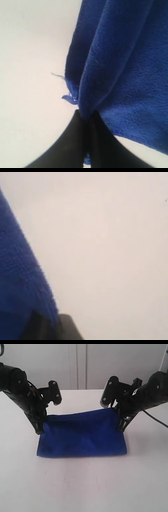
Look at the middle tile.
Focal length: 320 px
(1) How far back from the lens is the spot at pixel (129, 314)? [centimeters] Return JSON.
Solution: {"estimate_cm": 31.2}
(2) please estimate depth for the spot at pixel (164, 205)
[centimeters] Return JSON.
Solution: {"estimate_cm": 37.7}
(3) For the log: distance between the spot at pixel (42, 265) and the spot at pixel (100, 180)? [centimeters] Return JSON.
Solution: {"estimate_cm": 11.3}
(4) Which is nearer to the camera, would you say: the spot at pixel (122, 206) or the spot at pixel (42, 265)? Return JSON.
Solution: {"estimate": "spot at pixel (42, 265)"}
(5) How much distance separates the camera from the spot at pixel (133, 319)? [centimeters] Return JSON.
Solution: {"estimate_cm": 31.4}
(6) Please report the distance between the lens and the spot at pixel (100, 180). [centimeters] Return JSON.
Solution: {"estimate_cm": 32.2}
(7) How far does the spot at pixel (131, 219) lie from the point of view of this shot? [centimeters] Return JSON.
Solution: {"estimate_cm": 33.9}
